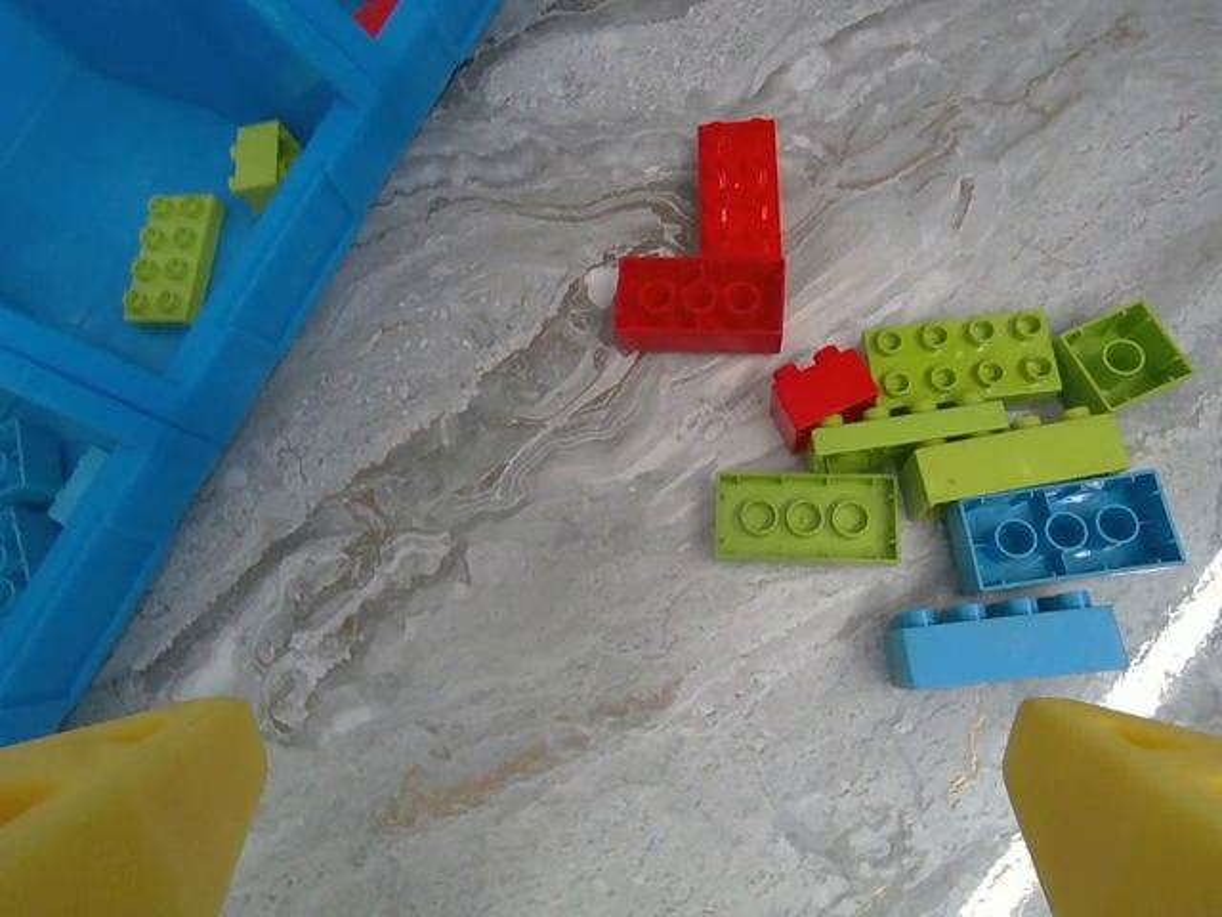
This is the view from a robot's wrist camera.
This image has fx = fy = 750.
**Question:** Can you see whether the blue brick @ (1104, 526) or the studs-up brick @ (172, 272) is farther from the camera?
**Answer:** the studs-up brick

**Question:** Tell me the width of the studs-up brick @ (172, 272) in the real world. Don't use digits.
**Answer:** thirty-four millimetres

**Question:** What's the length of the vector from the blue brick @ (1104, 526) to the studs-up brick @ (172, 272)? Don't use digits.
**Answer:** three hundred eighty-seven millimetres

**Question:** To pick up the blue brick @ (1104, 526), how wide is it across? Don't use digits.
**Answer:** thirty-one millimetres

